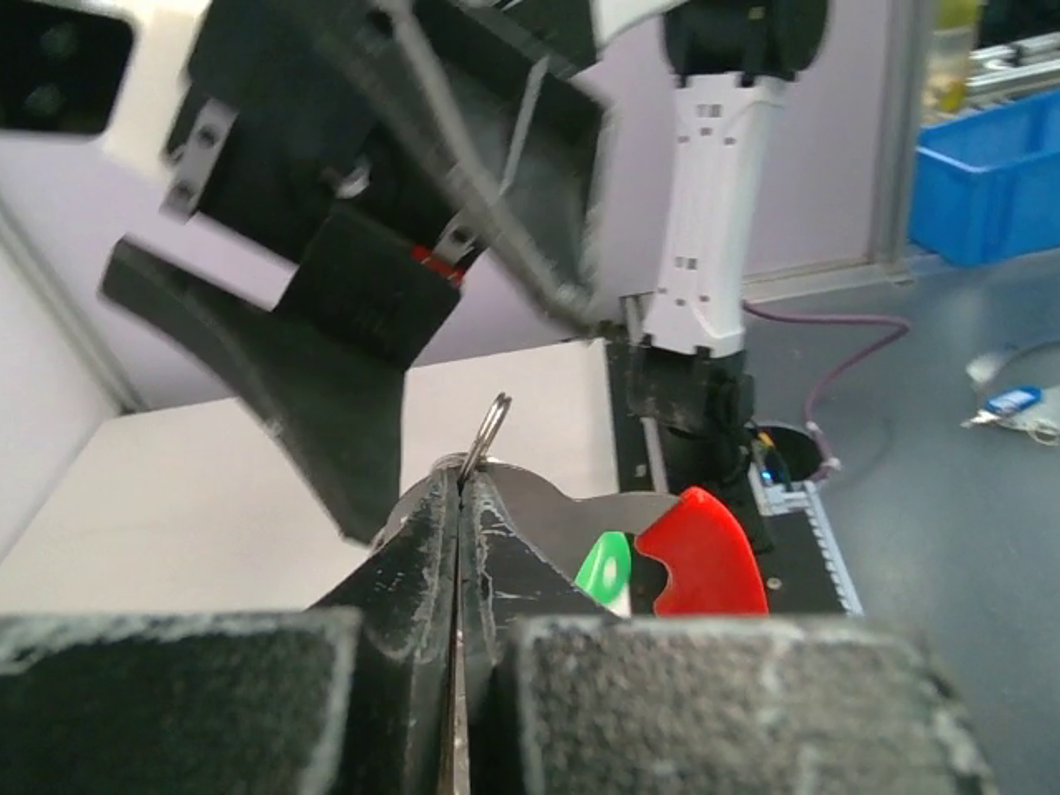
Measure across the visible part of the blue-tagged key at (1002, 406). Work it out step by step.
True size ≈ 6.7 cm
Opposite edges: (966, 421), (1041, 391)
Size in the image = sqrt((1041 - 966)^2 + (421 - 391)^2) = 81 px
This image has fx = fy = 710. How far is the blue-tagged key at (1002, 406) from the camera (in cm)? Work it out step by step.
Distance from the camera = focal length * true size / size in the image = 710 * 6.7 / 81 = 58.7 cm
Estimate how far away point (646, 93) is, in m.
0.726
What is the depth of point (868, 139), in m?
0.741
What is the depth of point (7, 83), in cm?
18.2
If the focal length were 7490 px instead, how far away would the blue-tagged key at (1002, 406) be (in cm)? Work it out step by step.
Distance from the camera = focal length * true size / size in the image = 7490 * 6.7 / 81 = 619.5 cm
